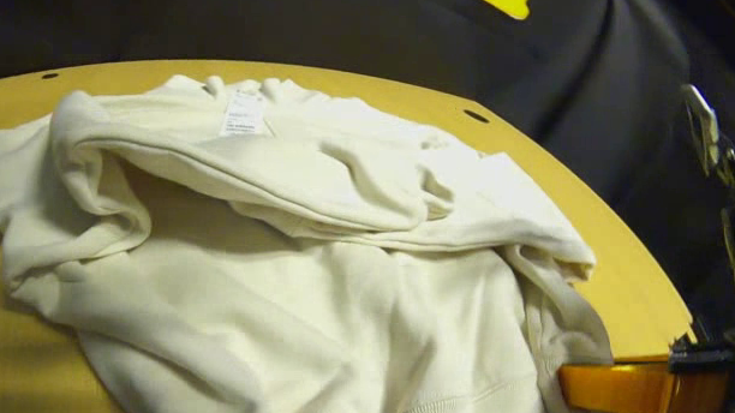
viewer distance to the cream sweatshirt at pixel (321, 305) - 0.178 m
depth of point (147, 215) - 0.167 m
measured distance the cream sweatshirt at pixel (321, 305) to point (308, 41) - 0.574 m
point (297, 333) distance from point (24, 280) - 0.136 m
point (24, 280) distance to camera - 0.125 m
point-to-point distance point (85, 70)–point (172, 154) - 0.487 m
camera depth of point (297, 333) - 0.154 m
